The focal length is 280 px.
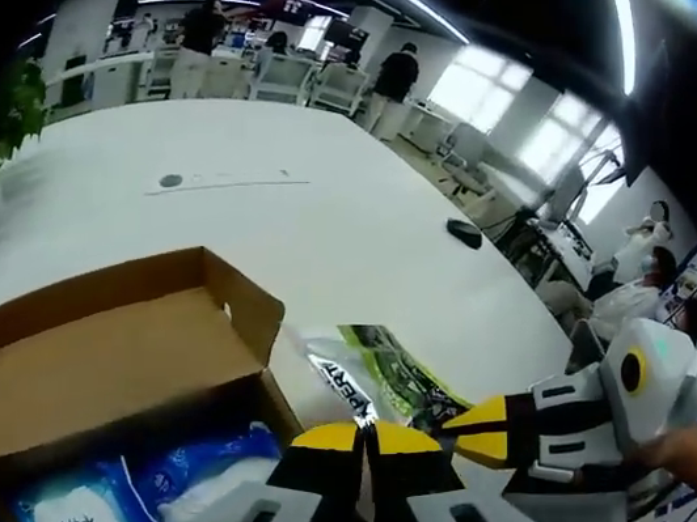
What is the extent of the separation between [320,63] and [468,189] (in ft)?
6.847

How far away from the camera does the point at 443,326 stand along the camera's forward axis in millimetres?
360

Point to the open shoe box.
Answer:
(108, 346)

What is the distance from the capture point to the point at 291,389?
0.736ft

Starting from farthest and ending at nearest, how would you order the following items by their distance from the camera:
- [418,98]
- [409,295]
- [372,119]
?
[418,98], [372,119], [409,295]

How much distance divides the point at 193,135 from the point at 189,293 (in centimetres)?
46.5

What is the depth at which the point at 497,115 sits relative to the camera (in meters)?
3.566

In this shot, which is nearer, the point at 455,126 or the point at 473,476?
the point at 473,476

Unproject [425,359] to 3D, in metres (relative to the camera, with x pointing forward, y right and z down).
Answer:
(0.306, 0.091, 0.117)

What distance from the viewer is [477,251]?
1.939 ft

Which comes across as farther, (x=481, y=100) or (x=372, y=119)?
(x=481, y=100)

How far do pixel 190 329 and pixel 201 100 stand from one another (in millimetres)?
881

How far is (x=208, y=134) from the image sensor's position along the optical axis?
0.529 metres

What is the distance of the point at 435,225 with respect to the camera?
0.586m

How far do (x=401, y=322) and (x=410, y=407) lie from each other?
0.175m

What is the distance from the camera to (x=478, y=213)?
2216 mm

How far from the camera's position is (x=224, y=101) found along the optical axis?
74.7cm

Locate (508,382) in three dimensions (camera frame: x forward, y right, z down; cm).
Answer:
(32.7, 23.6, 17.5)
